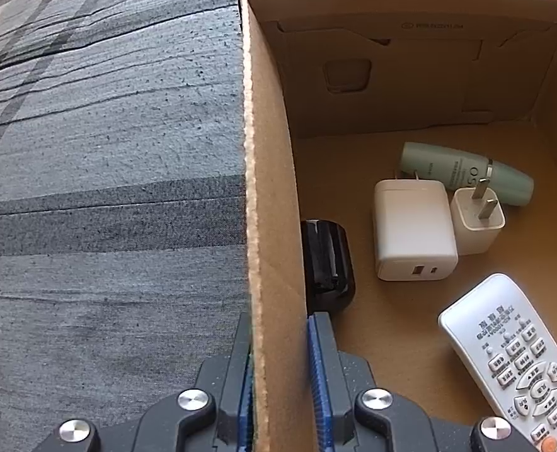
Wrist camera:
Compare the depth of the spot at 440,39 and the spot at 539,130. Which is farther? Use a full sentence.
Comparing the spot at 440,39 with the spot at 539,130, the object at greater depth is the spot at 539,130.
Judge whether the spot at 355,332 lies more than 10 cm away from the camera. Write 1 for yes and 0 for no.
1
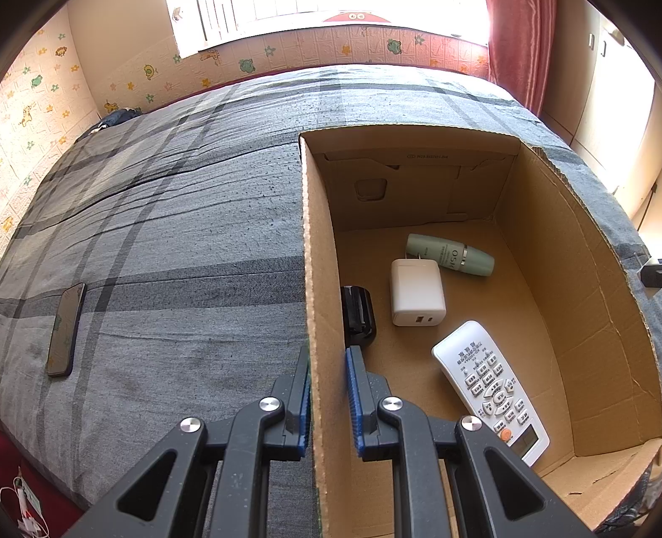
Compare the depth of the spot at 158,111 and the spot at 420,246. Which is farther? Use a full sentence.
Comparing the spot at 158,111 with the spot at 420,246, the object at greater depth is the spot at 158,111.
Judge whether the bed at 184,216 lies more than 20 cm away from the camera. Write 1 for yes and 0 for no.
1
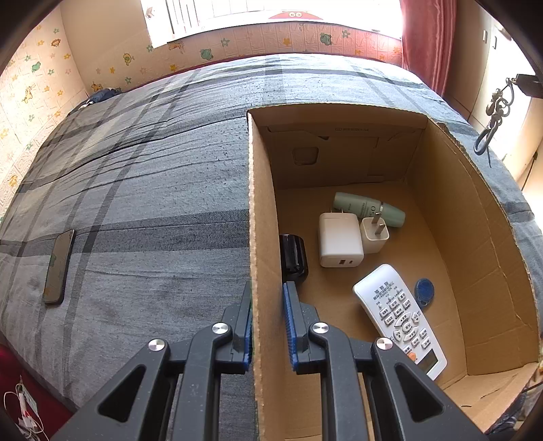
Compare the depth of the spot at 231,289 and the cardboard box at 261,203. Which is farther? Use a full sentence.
Comparing the spot at 231,289 with the cardboard box at 261,203, the object at greater depth is the spot at 231,289.
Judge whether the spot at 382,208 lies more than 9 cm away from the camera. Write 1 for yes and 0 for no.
1
